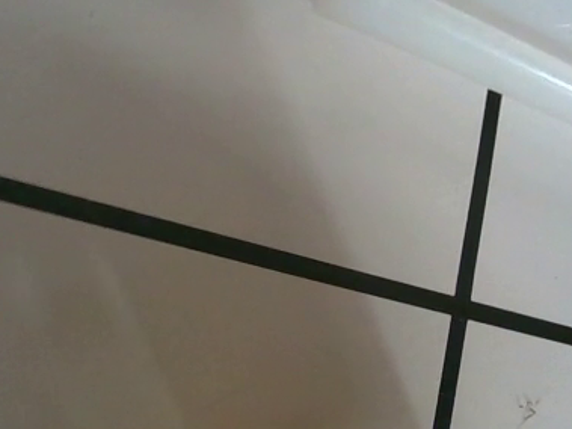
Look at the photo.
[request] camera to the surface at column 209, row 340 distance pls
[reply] 10.5 centimeters
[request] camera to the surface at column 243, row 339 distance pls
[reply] 10.7 centimeters
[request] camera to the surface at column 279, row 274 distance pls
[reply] 11.1 centimeters
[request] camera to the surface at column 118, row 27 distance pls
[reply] 11.1 centimeters
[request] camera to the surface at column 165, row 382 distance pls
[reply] 10.2 centimeters
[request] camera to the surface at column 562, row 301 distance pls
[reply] 12.6 centimeters
